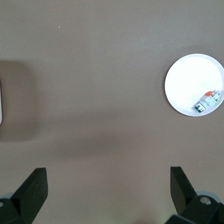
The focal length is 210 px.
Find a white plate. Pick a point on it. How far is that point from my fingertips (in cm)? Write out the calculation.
Where the fingertips would meet: pixel (108, 171), depth ≈ 16.4 cm
White plate: pixel (186, 81), depth ≈ 62.8 cm
Forward = object depth - fingertip depth = 62.8 - 16.4 = 46.4 cm
Right of the fingertips ≈ 20.3 cm
Down from the fingertips ≈ -10.2 cm
Distance = √(forward² + right² + down²) = √(46.4² + 20.3² + (-10.2)²) = 51.7 cm
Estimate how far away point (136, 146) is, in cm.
65.9
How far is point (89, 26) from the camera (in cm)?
62.3
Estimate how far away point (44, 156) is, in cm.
67.2
